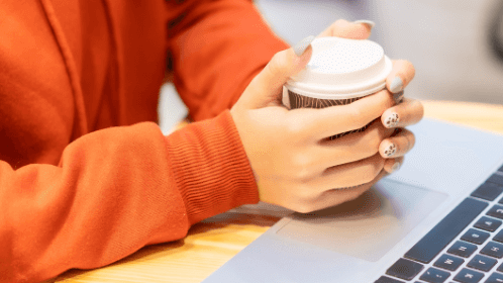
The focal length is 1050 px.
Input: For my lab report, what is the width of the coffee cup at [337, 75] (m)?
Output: 0.09 metres
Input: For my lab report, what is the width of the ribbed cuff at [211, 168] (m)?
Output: 0.08 metres
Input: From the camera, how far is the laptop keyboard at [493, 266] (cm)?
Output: 79 centimetres
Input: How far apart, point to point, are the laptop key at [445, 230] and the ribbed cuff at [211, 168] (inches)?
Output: 8 inches
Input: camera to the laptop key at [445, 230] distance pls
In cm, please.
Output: 83 centimetres
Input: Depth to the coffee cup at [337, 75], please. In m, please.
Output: 0.80 metres
